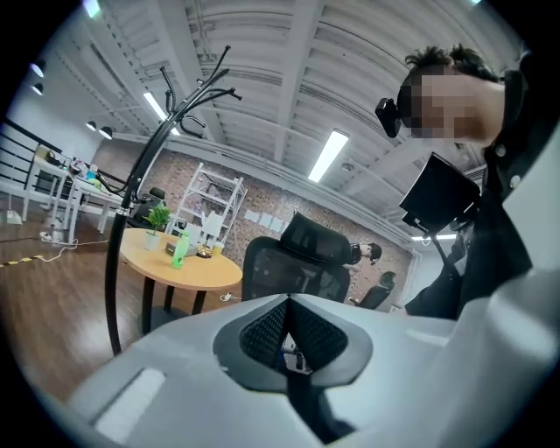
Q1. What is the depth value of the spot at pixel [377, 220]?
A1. The depth is 2.900 meters.

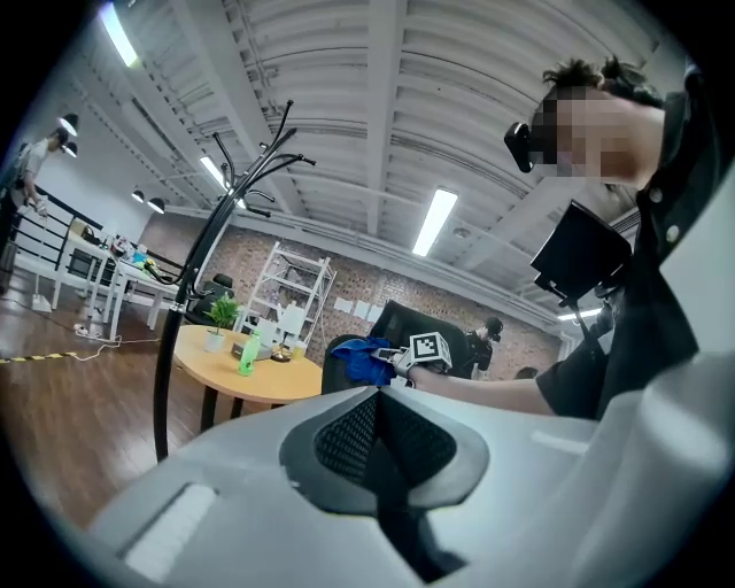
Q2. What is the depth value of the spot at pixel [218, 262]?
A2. The depth is 3.110 meters.

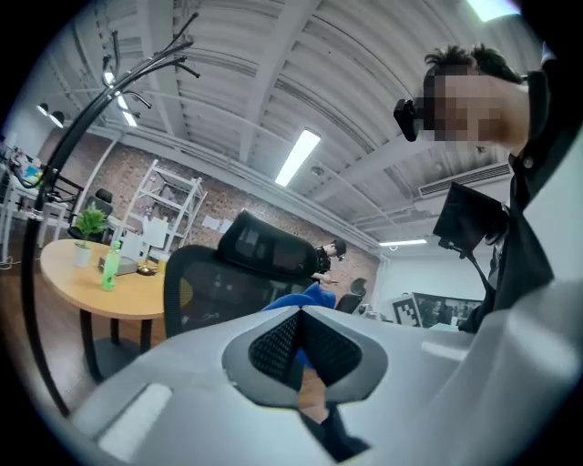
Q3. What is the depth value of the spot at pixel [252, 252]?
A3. The depth is 0.357 meters.

